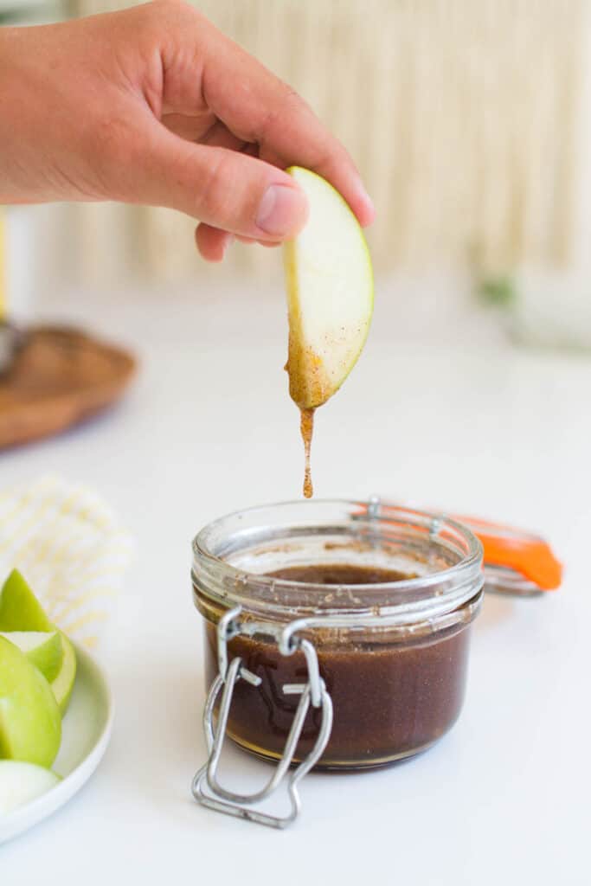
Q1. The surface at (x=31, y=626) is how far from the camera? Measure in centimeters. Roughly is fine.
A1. Around 53cm

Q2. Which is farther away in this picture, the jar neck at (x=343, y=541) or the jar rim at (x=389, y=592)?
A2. The jar neck

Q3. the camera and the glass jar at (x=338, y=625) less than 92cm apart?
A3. Yes

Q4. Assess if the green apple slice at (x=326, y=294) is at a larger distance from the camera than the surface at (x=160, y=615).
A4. No

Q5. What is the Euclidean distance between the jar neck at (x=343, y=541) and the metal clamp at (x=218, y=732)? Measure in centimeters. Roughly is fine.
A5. Around 11cm

